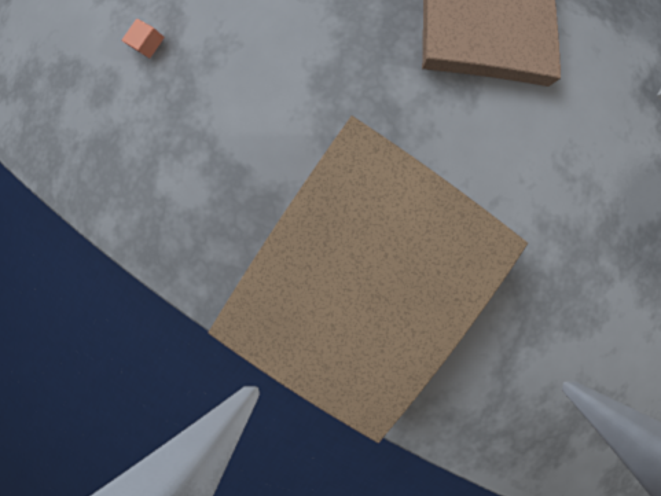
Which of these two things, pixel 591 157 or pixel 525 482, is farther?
pixel 525 482

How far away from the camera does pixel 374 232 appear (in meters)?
0.211

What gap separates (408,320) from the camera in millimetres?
214

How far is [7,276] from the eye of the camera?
95.8cm

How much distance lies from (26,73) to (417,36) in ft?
1.091

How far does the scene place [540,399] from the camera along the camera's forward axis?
274 millimetres

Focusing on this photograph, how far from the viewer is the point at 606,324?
265mm

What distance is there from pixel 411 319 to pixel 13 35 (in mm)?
427

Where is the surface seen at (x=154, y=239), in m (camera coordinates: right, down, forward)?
(-0.127, -0.006, 0.284)

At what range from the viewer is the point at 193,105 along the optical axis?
274 mm

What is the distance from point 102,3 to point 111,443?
110.7cm

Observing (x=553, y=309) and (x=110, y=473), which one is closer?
(x=553, y=309)

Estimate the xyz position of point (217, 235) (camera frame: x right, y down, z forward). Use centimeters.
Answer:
(-7.8, -0.9, 28.1)

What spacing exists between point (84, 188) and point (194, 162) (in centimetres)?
9.8

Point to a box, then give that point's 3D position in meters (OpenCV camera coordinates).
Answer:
(367, 282), at (0.019, 0.018, 0.214)

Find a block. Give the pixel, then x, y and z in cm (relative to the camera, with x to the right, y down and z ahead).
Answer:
(143, 37), at (-13.5, -15.0, 25.3)

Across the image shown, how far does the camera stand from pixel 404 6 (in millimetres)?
258

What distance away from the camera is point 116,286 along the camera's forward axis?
3.048 feet
